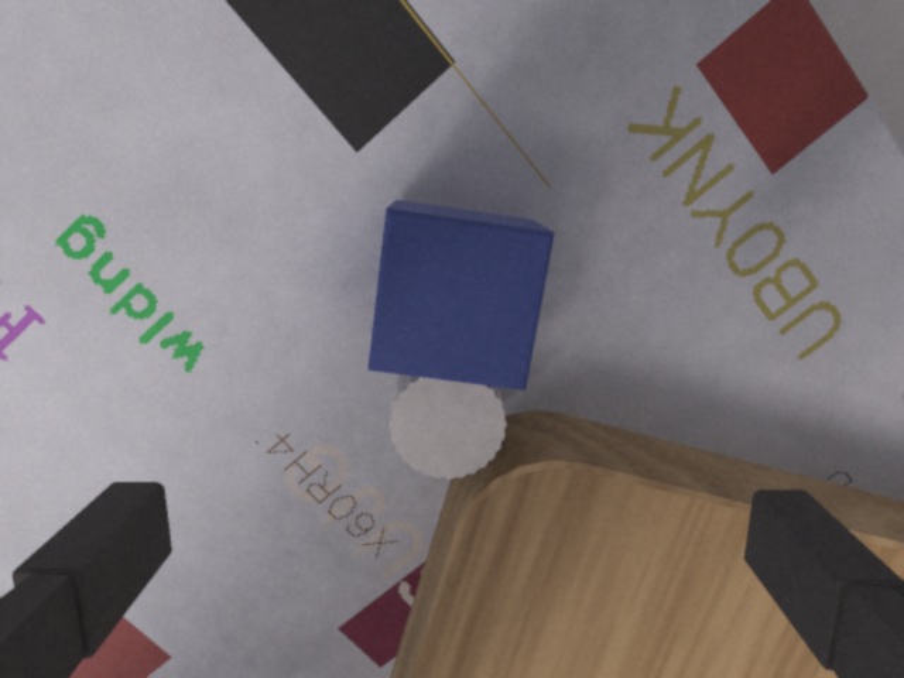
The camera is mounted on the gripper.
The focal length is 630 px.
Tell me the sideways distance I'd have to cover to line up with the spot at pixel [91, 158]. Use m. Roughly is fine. Left: 0.10 m.
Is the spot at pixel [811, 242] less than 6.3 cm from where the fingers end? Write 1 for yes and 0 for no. 0
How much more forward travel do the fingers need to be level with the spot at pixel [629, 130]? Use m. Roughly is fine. 0.08 m.
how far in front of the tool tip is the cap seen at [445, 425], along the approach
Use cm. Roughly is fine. 5 cm.
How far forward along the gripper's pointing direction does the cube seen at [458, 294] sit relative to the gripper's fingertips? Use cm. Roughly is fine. 4 cm.
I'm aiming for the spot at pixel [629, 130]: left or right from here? Right.
